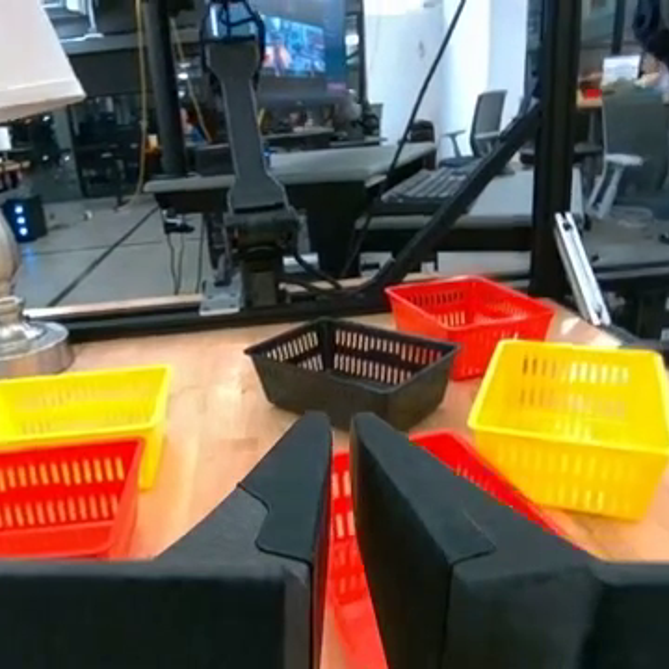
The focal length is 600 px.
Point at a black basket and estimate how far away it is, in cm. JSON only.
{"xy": [359, 354], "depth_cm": 56.5}
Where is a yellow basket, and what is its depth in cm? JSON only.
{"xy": [569, 417], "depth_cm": 46.2}
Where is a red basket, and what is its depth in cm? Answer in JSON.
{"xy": [25, 502], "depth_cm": 38.4}
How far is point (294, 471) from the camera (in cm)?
7.9
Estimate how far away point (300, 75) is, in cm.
184.4
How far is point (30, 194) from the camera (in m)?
6.11
